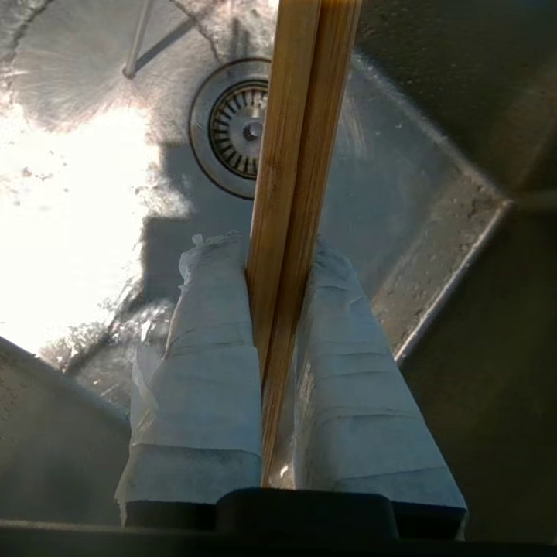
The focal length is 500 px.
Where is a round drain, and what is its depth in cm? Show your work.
Position in the image: (230, 103)
Edges: (218, 185), (235, 62)
Span in pixels = √((235 − 218)² + (185 − 62)²) = 124 px
Physical span ≈ 10.3 cm
Distance from the camera = focal length × physical span / span in pixels = 500 × 10.3 / 124 = 41.5 cm
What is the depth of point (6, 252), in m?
0.391
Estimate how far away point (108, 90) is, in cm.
39.5
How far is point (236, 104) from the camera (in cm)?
42.3
